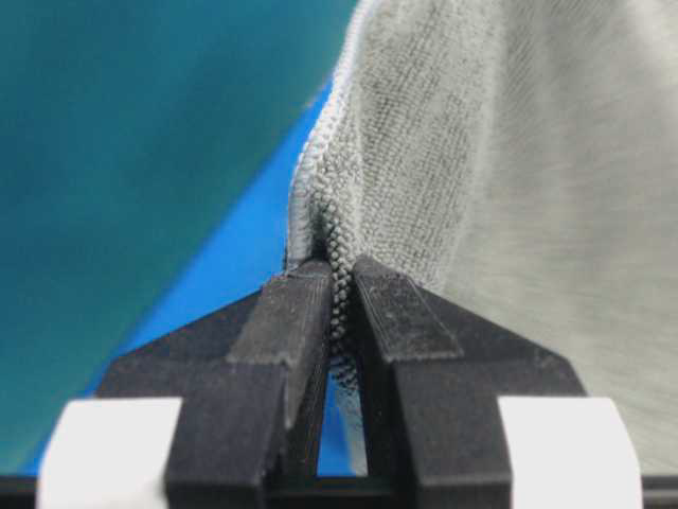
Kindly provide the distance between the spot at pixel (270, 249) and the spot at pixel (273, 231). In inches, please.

About 0.4 inches

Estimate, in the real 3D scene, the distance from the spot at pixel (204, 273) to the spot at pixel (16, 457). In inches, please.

About 4.3 inches

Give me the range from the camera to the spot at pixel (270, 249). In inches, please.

About 12.2 inches

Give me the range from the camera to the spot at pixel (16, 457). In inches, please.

About 10.8 inches

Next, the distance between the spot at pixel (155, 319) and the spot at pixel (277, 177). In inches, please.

About 3.5 inches

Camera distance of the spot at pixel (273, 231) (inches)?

About 12.4 inches

